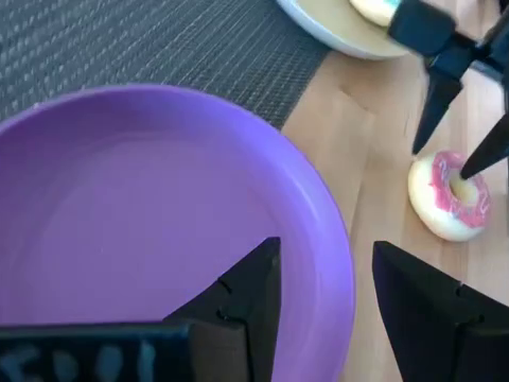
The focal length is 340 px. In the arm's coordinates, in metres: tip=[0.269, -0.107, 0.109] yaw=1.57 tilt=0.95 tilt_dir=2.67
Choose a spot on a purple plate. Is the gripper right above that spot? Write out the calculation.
Purple plate: at (118, 212)
Going straight down, the gripper lands at: (217, 301)
Offset right in the image ≈ -0.060 m
Offset up in the image ≈ 0.040 m
Image right, in the arm's axes = (cos(yaw), sin(yaw)) = (cos(1.57), sin(1.57)) = (0.001, 1.000)
Image up, in the arm's axes = (-sin(yaw), cos(yaw)) = (-1.000, 0.001)
Move = offset right × image right + offset up × image up = -0.060 × (0.001, 1.000) + 0.040 × (-1.000, 0.001) = (-0.040, -0.060) m
New position = tip + move = (0.269, -0.107) + (-0.040, -0.060) = (0.229, -0.167) m
Distance to move = √((-0.040)² + (-0.060)²) = 0.072 m
Lined up (within 0.02 m)? 0.072 ≥ 0.02, so no
